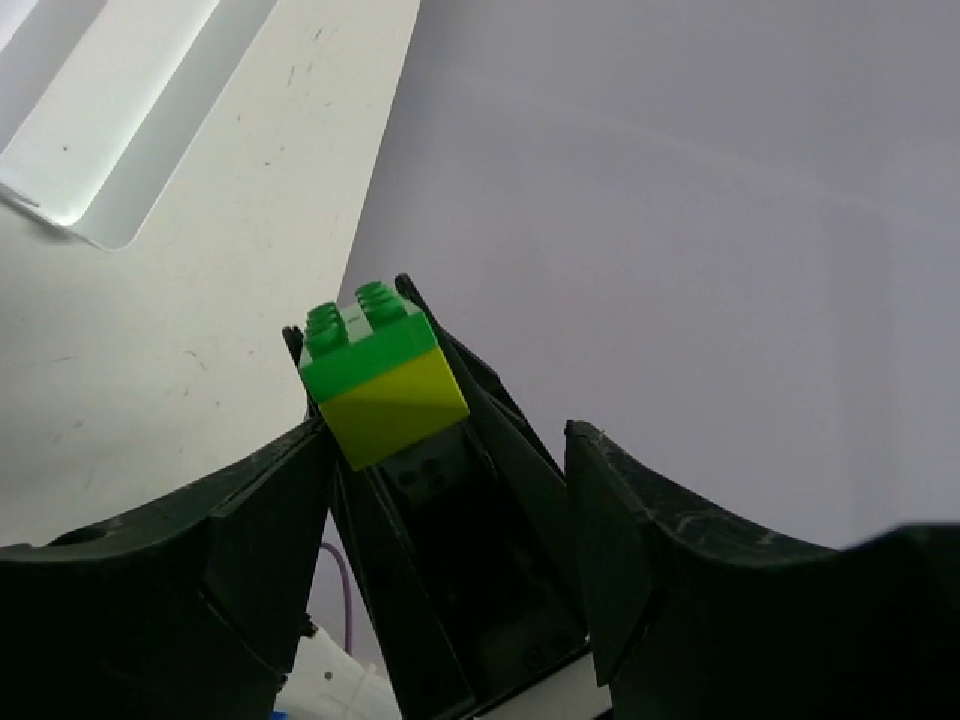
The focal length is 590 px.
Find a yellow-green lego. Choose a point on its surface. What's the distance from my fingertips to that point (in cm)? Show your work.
Where the fingertips would meet: at (447, 432), depth ≈ 14.9 cm
Yellow-green lego: at (381, 383), depth ≈ 13.6 cm
Ahead = object depth - fingertip depth = 13.6 - 14.9 = -1.3 cm
Right of the fingertips ≈ -1.5 cm
Down from the fingertips ≈ -1.3 cm
Distance = sqrt(ahead^2 + right^2 + down^2) = sqrt((-1.3)^2 + (-1.5)^2 + (-1.3)^2) = 2.4 cm
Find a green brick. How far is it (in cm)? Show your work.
Pixel: (354, 344)
Opposite edges: (301, 364), (417, 307)
Size in pixels = sqrt((417 - 301)^2 + (364 - 307)^2) = 129 px
True size ≈ 2.9 cm
Depth = focal length * true size / size in pixels = 590 * 2.9 / 129 = 13.3 cm
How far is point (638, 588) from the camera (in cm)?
8.2
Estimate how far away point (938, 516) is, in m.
0.613
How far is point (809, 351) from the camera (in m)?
0.619
